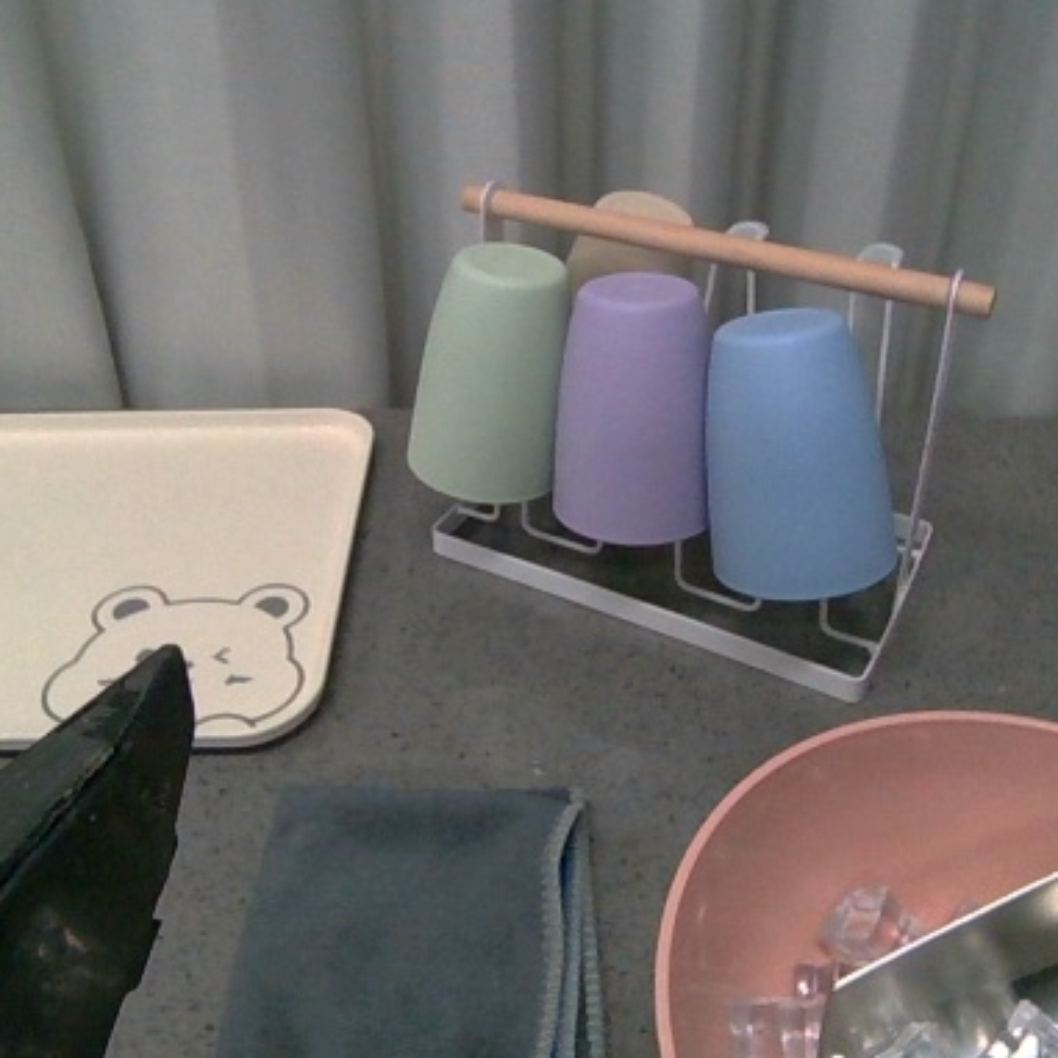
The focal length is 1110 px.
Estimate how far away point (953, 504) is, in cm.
63.1
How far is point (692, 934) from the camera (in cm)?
29.8
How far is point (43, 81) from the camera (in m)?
0.623
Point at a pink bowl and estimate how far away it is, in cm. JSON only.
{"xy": [901, 878], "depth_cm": 35.7}
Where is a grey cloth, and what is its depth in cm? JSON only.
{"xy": [406, 928], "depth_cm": 38.8}
